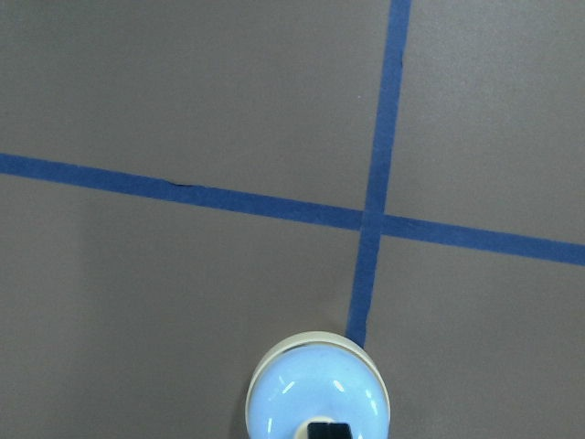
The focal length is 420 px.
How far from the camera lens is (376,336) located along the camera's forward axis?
0.657ft

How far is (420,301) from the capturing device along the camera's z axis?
0.201m

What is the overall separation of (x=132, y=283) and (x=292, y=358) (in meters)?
0.086

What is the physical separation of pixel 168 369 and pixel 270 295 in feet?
0.197

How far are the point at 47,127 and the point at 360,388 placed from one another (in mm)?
190

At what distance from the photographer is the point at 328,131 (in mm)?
205

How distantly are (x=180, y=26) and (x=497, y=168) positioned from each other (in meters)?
0.170

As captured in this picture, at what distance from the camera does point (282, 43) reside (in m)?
0.207

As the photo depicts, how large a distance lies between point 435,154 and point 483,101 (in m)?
0.035

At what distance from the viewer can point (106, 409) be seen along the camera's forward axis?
0.201 metres

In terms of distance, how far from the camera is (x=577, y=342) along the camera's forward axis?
0.652 ft

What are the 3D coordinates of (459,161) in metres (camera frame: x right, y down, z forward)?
(0.080, -0.027, 0.203)

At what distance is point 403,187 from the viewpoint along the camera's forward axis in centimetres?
20.3

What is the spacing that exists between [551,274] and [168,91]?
0.205 metres

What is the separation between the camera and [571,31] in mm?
205

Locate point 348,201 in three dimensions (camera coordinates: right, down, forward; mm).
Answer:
(27, -8, 203)

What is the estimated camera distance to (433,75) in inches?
8.07

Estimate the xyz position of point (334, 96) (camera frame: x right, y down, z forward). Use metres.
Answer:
(0.020, -0.059, 0.205)
